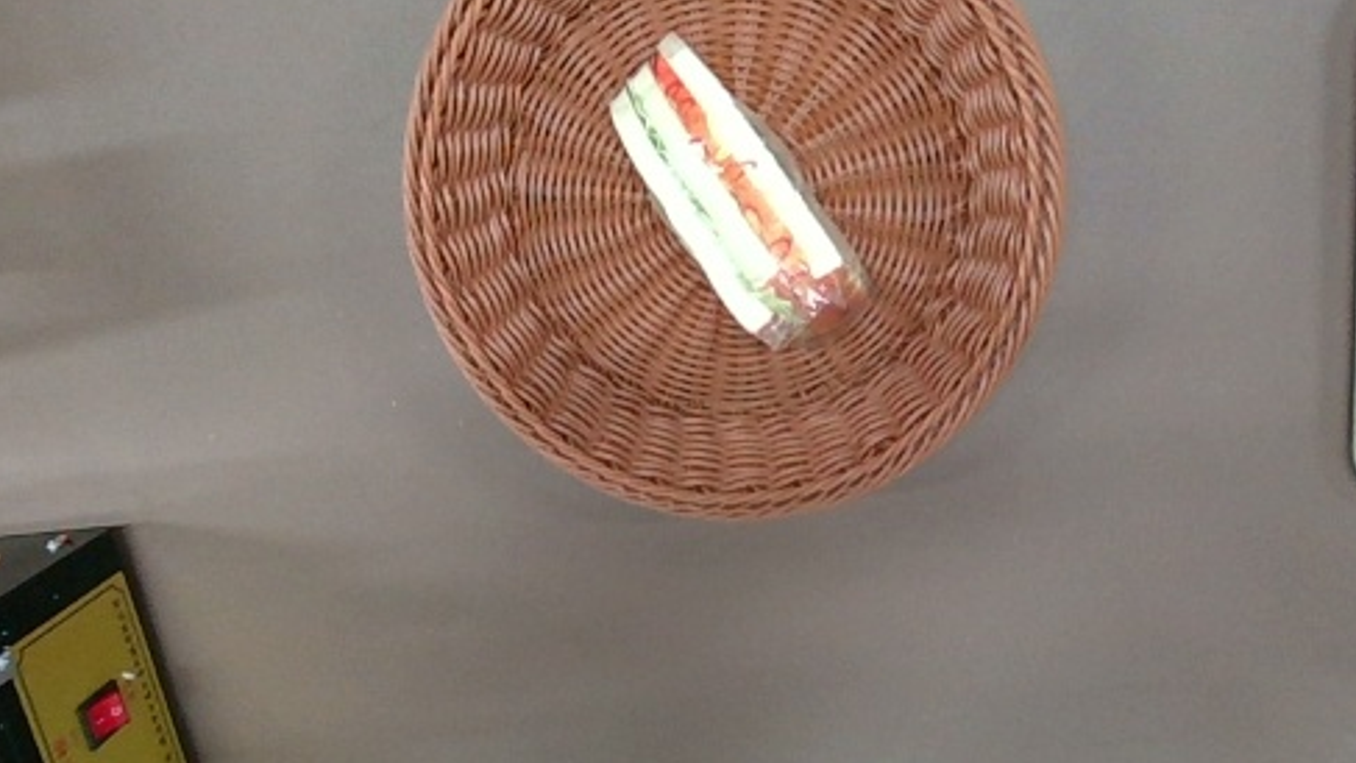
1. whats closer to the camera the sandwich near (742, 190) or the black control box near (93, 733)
The sandwich.
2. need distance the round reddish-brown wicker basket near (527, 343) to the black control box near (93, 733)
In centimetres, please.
30.7 cm or so.
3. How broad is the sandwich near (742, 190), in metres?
I'd say 0.054 m.
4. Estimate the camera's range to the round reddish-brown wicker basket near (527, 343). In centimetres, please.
Looks like 52.7 cm.
